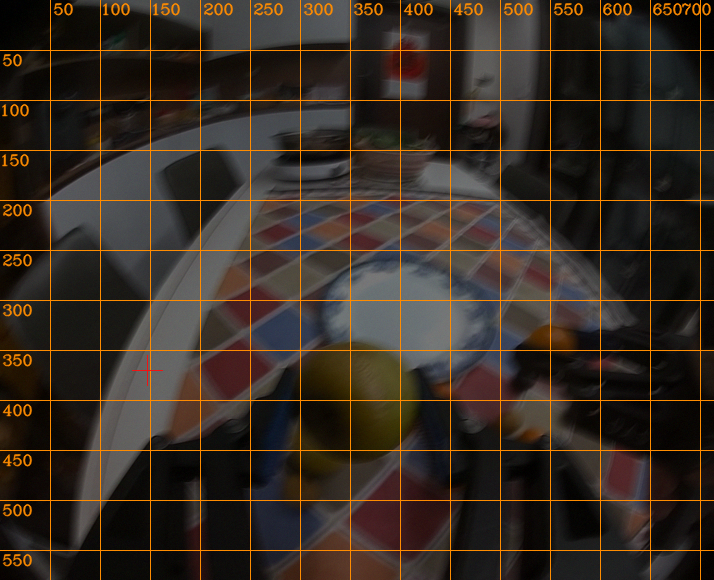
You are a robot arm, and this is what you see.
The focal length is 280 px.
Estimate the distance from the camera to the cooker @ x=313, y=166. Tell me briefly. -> Depth: 0.707 metres.
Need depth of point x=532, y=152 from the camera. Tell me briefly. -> Looks like 1.417 metres.
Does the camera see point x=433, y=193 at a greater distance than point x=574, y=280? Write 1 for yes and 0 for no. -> 1
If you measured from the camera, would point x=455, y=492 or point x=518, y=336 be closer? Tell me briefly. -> Should be point x=455, y=492.
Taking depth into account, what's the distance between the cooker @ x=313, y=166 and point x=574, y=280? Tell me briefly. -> roughly 0.718 metres
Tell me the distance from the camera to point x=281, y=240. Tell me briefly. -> Depth: 0.483 metres.
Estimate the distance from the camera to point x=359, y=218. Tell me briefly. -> Estimated at 0.557 metres.
